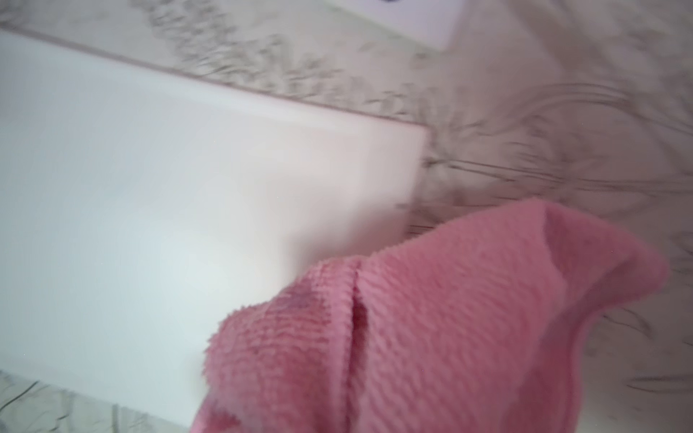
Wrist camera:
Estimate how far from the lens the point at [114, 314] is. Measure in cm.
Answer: 11.9 cm.
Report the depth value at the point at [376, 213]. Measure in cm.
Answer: 10.8 cm.
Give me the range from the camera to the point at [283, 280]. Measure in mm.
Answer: 113 mm.
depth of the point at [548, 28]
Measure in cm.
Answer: 9.8 cm.
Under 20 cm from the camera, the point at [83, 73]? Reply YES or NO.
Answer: YES.
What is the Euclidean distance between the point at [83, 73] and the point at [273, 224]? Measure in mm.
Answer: 109 mm.
